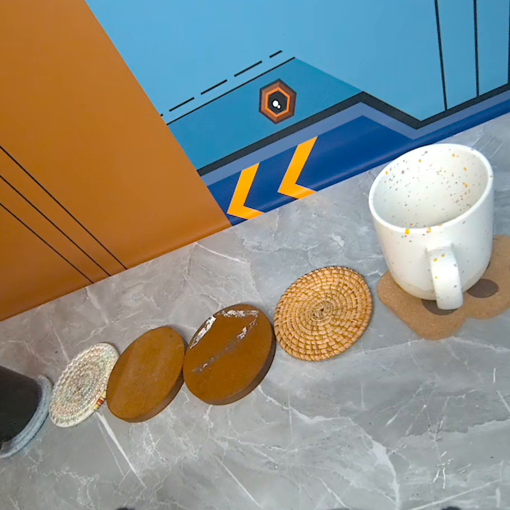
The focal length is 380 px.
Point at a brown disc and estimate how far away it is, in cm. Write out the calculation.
Position in the image: (232, 346)
Opposite edges: (192, 392), (267, 317)
Size in pixels = √((267 - 192)² + (392 - 317)²) = 106 px
Real size ≈ 10.7 cm
Depth = focal length × real size / size in pixels = 380 × 10.7 / 106 = 38.4 cm
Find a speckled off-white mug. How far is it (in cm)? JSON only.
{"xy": [433, 190], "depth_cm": 33.5}
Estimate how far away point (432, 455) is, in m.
0.281
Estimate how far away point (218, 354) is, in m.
0.406
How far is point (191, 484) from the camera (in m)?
0.349
